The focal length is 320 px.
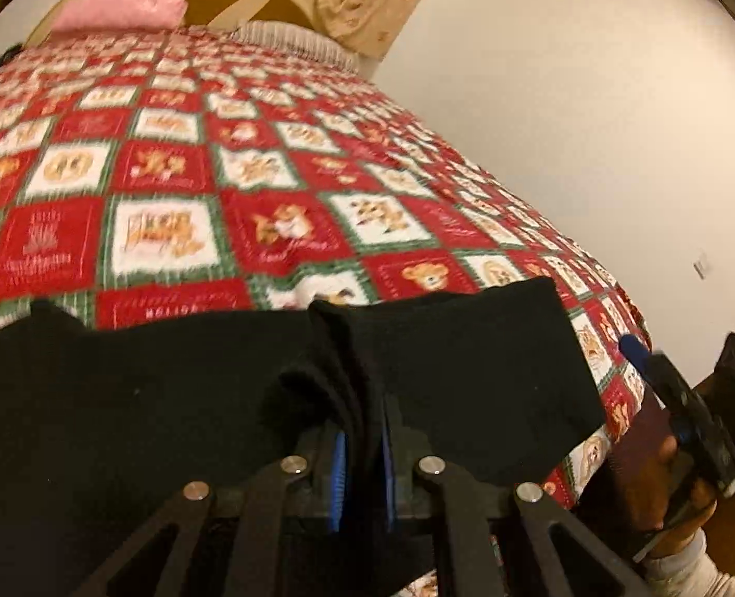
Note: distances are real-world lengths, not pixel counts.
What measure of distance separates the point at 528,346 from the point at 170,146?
0.350m

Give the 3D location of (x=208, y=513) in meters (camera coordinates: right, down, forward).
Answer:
(-0.035, 0.047, 0.052)

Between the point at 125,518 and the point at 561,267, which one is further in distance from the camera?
the point at 561,267

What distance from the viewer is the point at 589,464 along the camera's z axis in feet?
0.672

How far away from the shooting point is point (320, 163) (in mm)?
340

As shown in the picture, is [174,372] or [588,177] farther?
[588,177]

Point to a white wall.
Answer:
(607, 123)

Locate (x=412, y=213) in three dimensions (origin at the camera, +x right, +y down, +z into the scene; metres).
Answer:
(0.046, -0.086, 0.315)

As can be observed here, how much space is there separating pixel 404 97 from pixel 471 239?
79.33 inches

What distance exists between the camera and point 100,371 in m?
0.085

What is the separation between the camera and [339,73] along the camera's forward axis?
1.072 meters

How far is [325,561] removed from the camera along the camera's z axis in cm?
7.9

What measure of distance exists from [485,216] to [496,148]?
1.385m

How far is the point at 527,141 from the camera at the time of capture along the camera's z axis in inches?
53.40

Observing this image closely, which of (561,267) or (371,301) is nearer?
(371,301)

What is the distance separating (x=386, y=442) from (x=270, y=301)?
0.421ft

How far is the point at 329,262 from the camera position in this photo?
0.733 ft

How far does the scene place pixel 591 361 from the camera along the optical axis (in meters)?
0.273
